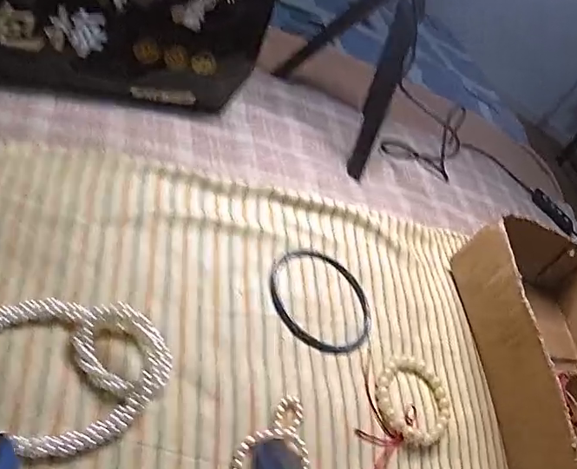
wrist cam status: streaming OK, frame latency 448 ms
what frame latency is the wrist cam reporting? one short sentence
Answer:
The wrist cam is reporting a frame latency of 448 ms.
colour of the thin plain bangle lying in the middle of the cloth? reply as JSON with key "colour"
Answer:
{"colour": "black"}
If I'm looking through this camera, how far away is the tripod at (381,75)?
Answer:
Looks like 42.2cm.
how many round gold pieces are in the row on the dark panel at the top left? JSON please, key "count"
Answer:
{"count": 3}
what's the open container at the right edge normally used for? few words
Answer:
holding or storing things
